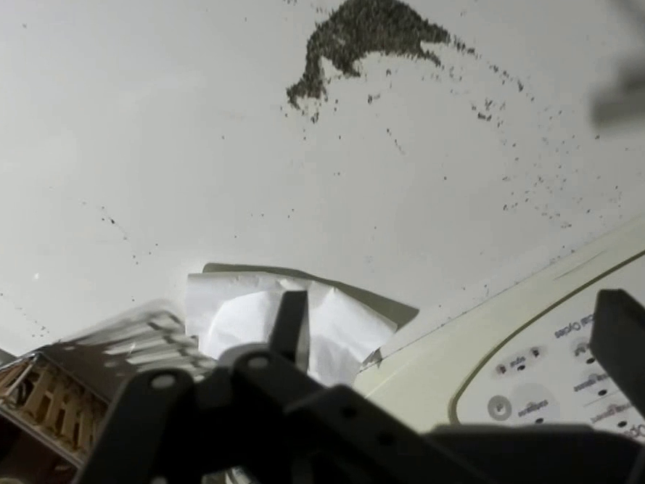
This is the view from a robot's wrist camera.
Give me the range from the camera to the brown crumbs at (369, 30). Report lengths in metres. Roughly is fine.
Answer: 0.30 m.
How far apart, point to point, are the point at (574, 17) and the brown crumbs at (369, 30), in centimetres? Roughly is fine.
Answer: 12 cm.
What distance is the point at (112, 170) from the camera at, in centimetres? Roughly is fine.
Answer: 35 cm.
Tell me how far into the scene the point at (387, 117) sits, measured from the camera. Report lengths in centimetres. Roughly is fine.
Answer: 33 cm.
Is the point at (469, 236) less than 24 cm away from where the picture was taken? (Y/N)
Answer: N.
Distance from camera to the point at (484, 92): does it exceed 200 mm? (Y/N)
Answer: Y.
